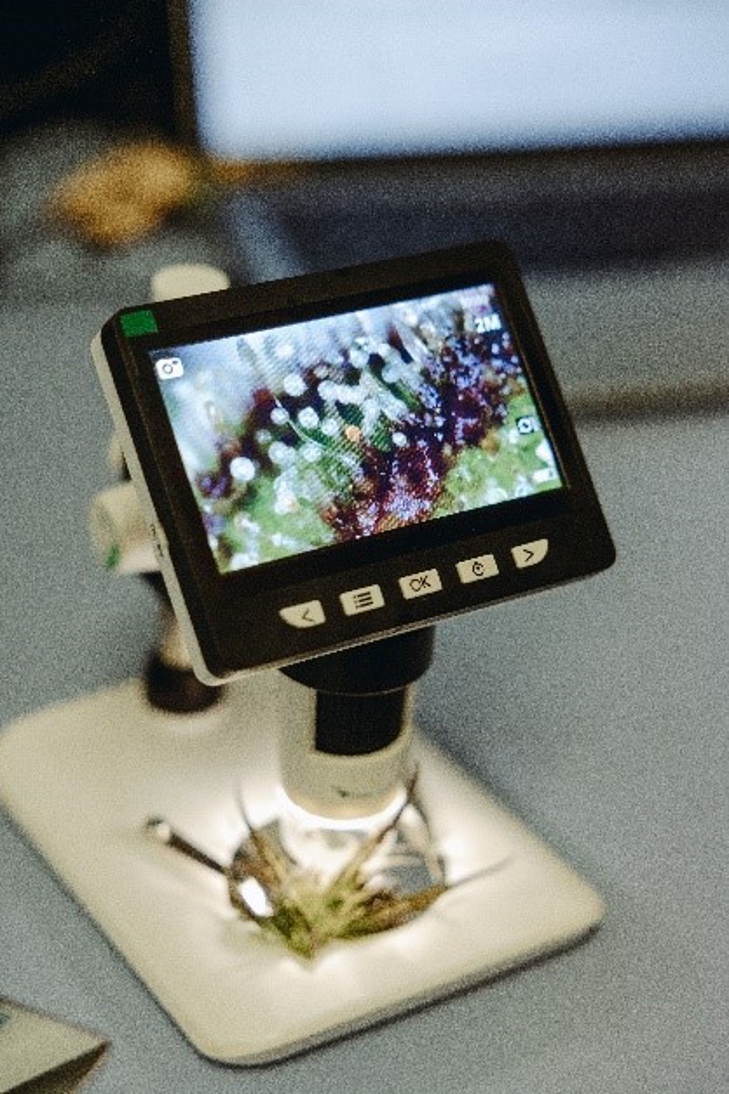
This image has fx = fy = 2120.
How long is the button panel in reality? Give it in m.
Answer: Roughly 0.066 m at its longest.
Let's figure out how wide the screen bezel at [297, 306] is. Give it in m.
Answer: Close to 0.101 m.
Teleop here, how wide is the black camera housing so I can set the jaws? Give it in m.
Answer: About 0.118 m, judging by the image.
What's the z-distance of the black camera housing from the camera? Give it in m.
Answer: 0.512 m or so.
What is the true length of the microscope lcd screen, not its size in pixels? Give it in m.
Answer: Looks like 0.087 m.
